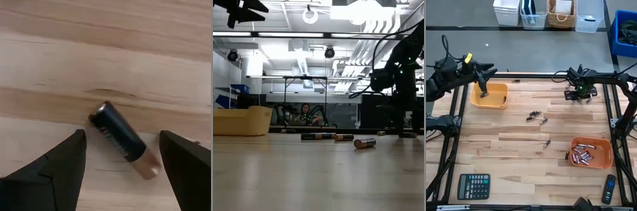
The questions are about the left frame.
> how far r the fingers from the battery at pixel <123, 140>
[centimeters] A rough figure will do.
1cm.
